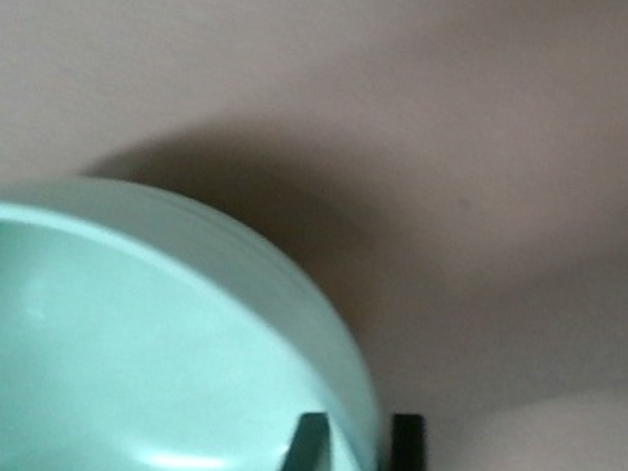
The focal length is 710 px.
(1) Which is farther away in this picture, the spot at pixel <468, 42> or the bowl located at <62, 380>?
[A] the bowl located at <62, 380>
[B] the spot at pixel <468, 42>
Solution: A
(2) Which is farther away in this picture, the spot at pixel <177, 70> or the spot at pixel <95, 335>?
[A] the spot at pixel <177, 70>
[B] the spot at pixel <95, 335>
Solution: B
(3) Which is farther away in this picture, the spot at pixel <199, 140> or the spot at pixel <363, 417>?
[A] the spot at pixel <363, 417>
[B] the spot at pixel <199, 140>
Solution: B
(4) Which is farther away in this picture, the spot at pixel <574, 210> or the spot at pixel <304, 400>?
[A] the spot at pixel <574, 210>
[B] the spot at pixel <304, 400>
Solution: B
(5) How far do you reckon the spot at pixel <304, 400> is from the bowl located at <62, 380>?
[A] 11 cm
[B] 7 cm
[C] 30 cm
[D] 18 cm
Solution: B
